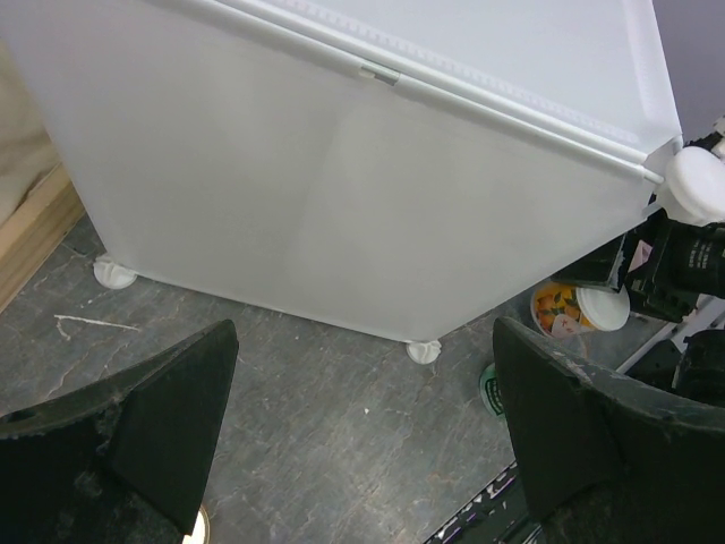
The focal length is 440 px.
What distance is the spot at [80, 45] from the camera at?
Around 17.6 cm.

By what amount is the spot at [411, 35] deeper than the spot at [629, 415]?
10.9 cm behind.

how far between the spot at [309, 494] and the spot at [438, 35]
Looks like 36.0 cm.

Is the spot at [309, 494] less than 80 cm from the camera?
Yes.

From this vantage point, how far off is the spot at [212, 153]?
About 22.5 cm from the camera.

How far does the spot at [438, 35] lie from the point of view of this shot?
Its depth is about 18.1 cm.

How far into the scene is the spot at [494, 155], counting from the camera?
About 19.7 cm.

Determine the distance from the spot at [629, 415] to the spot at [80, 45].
22.2 cm or so.

